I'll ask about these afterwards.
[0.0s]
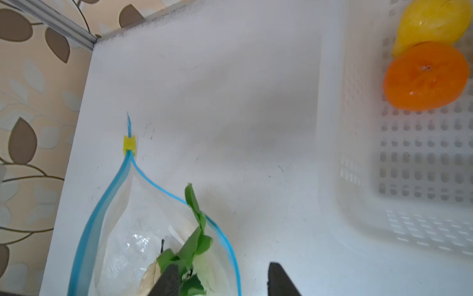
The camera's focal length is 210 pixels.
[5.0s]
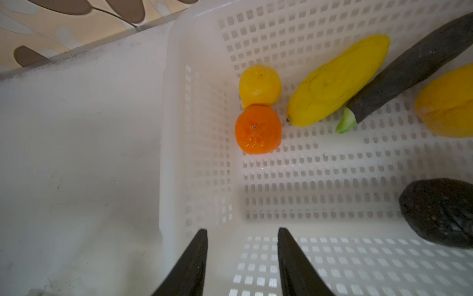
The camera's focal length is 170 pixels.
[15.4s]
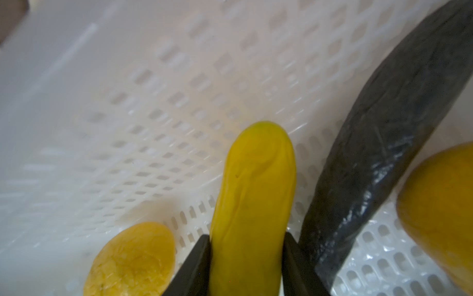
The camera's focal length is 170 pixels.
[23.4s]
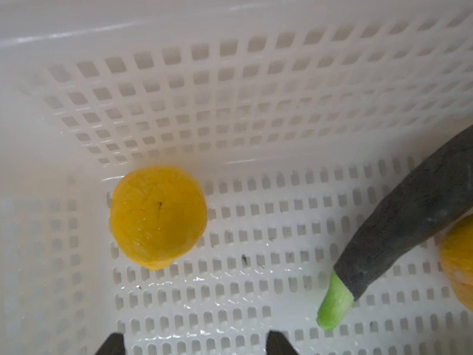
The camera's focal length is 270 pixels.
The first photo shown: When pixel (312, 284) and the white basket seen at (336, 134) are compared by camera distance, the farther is pixel (312, 284).
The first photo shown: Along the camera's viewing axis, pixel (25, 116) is 21.0 in out.
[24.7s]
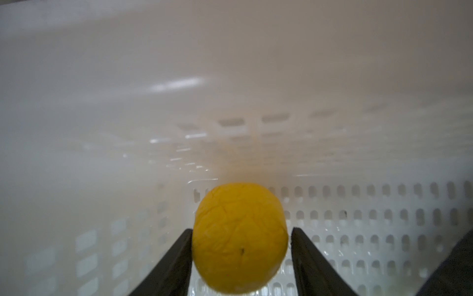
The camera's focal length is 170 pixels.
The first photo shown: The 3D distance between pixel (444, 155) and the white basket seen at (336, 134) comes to 5.3 in.
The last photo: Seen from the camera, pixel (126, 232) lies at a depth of 3.5 in.
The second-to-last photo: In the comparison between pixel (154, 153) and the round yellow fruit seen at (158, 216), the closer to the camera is the round yellow fruit seen at (158, 216).
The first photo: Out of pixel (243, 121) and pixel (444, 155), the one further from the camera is pixel (243, 121).
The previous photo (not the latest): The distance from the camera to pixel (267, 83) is 4.9 in.
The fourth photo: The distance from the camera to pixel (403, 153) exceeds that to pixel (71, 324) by 2.3 in.
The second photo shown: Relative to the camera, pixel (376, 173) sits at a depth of 7.3 in.
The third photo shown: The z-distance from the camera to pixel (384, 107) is 2.9 in.
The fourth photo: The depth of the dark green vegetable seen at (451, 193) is 6.4 in.
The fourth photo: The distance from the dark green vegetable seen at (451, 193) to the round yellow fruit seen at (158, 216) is 6.1 in.
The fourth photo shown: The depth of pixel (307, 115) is 6.1 in.
